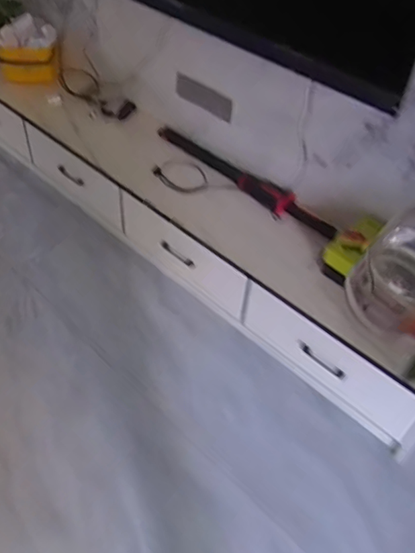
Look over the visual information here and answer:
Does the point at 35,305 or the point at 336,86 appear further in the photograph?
the point at 35,305

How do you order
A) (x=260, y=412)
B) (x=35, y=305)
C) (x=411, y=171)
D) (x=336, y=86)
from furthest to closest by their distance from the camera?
1. (x=35, y=305)
2. (x=260, y=412)
3. (x=411, y=171)
4. (x=336, y=86)

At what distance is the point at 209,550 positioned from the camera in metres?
1.345

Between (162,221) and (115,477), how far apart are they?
766 millimetres

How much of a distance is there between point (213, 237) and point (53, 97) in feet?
3.009

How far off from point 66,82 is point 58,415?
1260 mm

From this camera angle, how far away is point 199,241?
1.611 m

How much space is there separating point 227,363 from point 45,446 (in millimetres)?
586

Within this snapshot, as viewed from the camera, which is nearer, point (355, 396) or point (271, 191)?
point (355, 396)

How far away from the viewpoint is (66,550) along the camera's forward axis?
1.340 metres

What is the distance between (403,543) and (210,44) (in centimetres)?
144.3

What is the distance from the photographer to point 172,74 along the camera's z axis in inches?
68.71

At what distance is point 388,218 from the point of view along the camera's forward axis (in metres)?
1.562

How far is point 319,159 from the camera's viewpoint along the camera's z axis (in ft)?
5.011

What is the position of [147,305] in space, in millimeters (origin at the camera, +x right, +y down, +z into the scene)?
(-206, 99, 1799)

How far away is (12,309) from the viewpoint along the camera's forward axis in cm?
174.6

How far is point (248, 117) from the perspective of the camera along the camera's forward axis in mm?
1630

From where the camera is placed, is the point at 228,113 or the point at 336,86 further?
the point at 228,113

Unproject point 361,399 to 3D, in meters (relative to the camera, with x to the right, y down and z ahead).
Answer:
(0.418, 0.333, 1.457)

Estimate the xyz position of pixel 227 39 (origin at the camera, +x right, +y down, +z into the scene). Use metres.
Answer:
(0.054, -0.651, 1.415)

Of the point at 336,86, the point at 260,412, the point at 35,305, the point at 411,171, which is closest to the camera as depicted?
the point at 336,86

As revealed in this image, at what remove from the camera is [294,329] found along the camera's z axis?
1.499 metres

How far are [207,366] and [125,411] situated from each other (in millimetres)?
287
